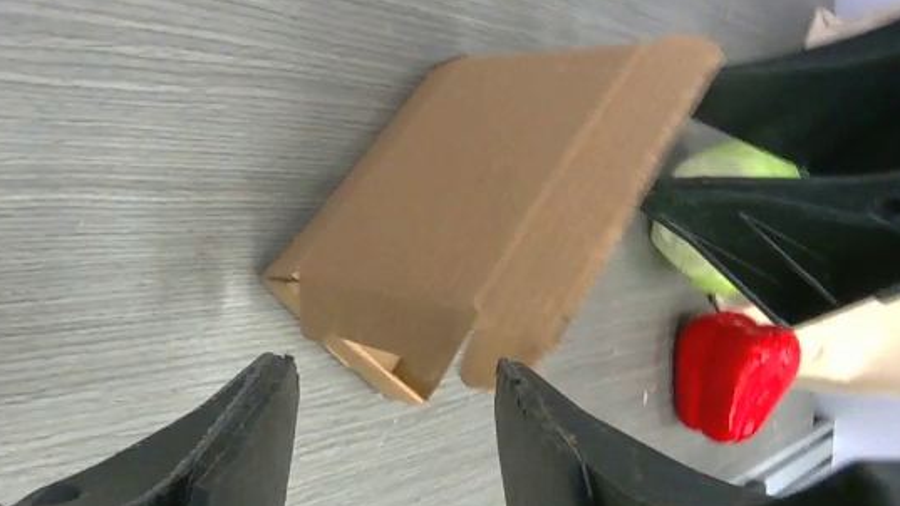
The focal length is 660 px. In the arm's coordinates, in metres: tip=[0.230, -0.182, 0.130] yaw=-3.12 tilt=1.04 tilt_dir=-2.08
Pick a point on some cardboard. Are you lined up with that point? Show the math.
Cardboard: pixel (476, 227)
Going straight down, the gripper lands at: (183, 332)
Error right in the picture ≈ 0.056 m
Error up in the picture ≈ 0.036 m
Picture right, in the arm's axes = (cos(yaw), sin(yaw)) = (cos(-3.12), sin(-3.12)) = (-1.000, -0.022)
Picture up, in the arm's axes = (-sin(yaw), cos(yaw)) = (0.022, -1.000)
Move = error right × picture right + error up × picture up = 0.056 × (-1.000, -0.022) + 0.036 × (0.022, -1.000) = (-0.055, -0.037) m
Target = tip + move = (0.230, -0.182) + (-0.055, -0.037) = (0.175, -0.219) m
Distance to move = √((-0.055)² + (-0.037)²) = 0.066 m
Lined up (within 0.02 m)? 0.066 ≥ 0.02, so no
